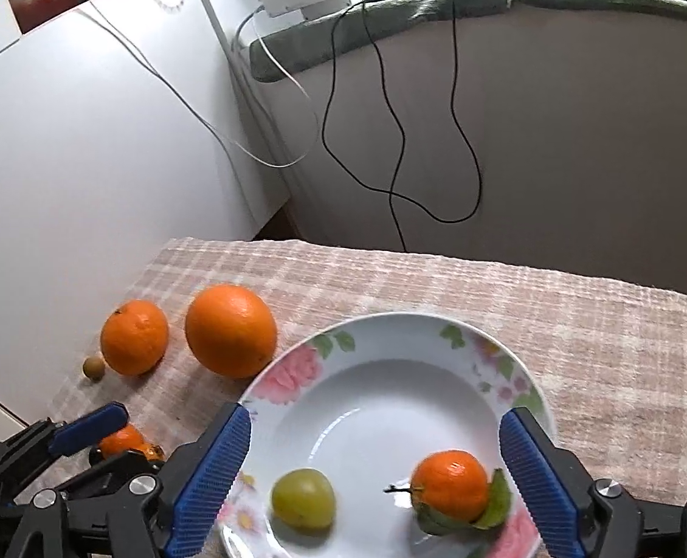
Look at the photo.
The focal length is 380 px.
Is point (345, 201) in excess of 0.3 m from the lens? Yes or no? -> yes
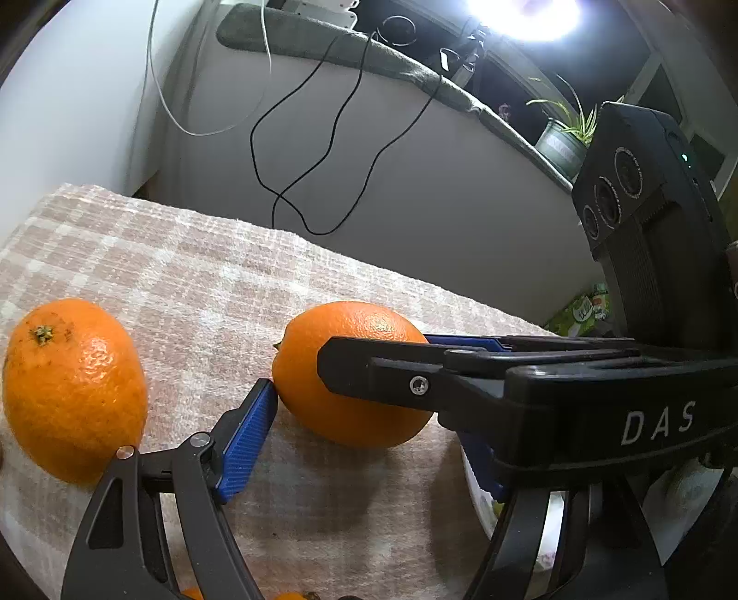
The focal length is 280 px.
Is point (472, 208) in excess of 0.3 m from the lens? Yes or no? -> yes
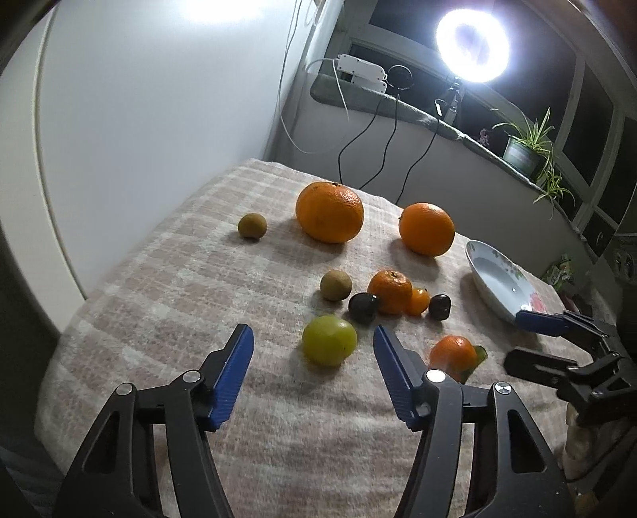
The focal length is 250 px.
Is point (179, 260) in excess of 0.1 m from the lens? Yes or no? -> yes
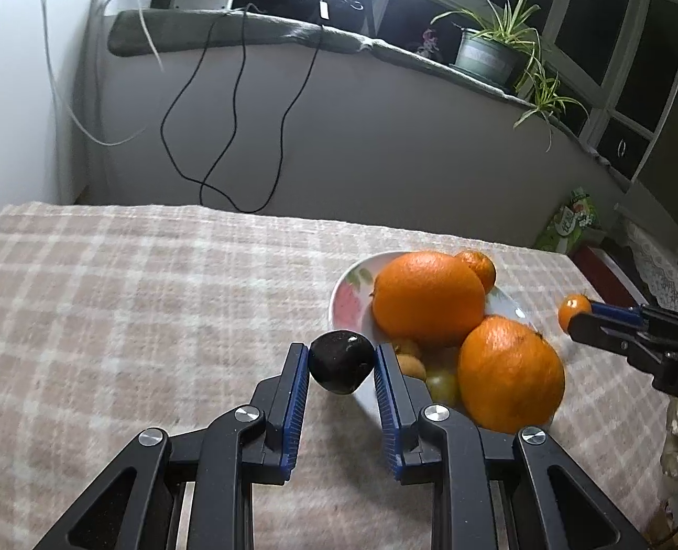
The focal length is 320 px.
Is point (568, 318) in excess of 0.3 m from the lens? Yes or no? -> no
